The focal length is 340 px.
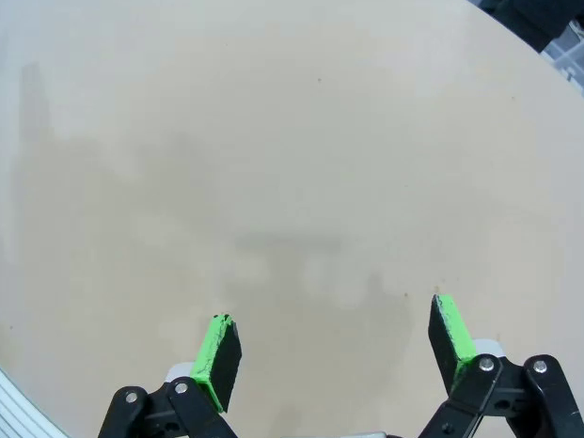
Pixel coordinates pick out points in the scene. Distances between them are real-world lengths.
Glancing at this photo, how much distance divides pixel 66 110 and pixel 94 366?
0.748ft

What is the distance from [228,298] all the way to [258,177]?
9.3cm

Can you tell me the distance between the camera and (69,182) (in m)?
0.247

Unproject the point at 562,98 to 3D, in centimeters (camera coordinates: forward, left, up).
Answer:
(28.4, -31.1, 14.1)

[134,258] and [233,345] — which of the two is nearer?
[233,345]

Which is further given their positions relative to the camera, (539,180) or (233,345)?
(539,180)

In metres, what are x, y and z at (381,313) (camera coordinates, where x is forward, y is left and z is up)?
(0.243, -0.067, -0.071)

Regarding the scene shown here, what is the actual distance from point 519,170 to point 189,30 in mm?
333

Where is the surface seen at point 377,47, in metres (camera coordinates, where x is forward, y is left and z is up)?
(0.277, -0.078, 0.157)

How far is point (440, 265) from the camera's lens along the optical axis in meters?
0.250

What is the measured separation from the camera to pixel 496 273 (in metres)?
0.251

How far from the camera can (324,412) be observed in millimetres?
230

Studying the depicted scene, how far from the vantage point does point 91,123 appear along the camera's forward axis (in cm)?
25.5

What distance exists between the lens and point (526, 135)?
0.893ft

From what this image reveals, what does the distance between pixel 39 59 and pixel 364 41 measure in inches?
13.26

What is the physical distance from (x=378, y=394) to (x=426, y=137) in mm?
212

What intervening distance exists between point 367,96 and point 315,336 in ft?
0.645

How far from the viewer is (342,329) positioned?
0.240m

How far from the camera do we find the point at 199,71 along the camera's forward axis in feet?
0.870

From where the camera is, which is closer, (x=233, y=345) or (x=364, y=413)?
(x=233, y=345)

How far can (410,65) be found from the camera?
0.276 meters
